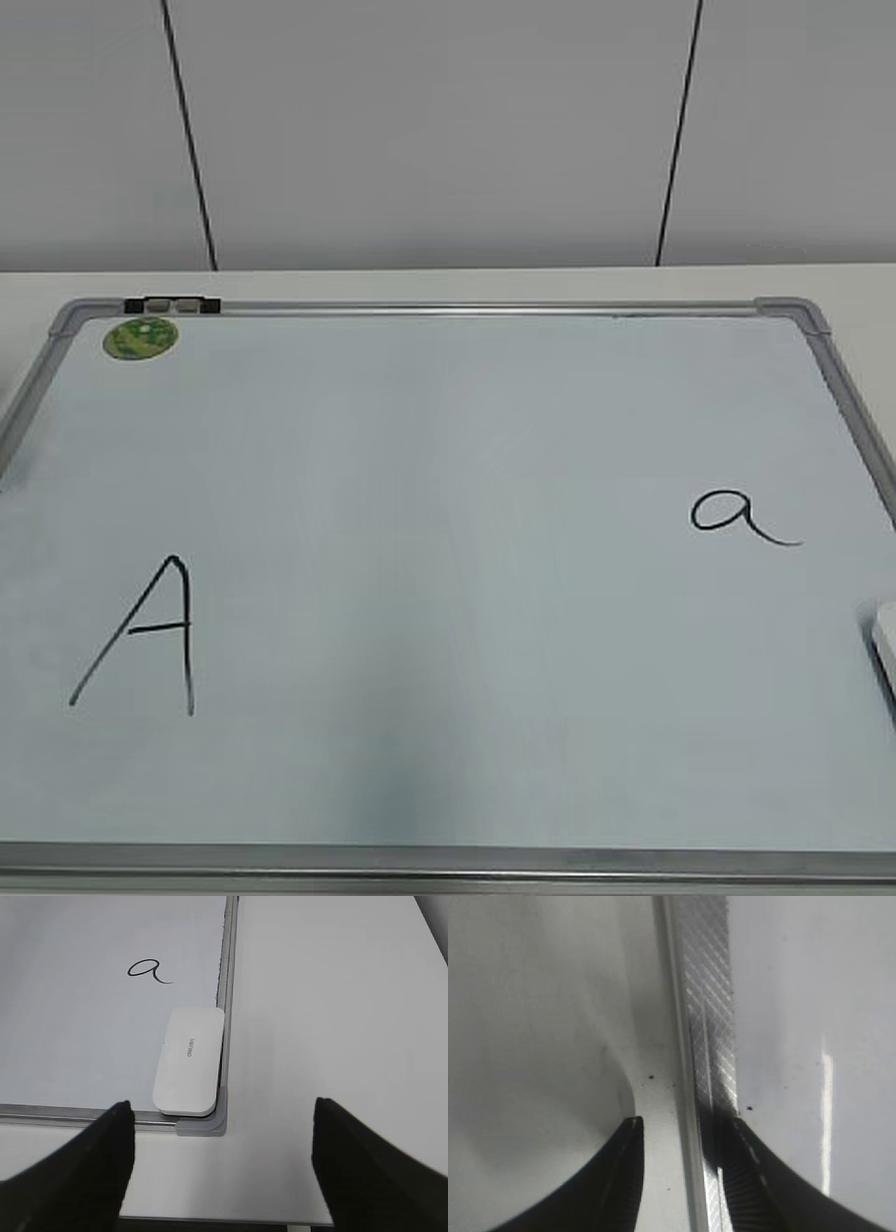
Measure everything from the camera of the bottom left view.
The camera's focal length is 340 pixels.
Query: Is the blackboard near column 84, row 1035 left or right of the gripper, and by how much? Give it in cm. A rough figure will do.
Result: That's 16 cm left.
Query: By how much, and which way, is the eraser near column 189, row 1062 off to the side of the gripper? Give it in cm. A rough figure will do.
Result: Best guess: 3 cm left.
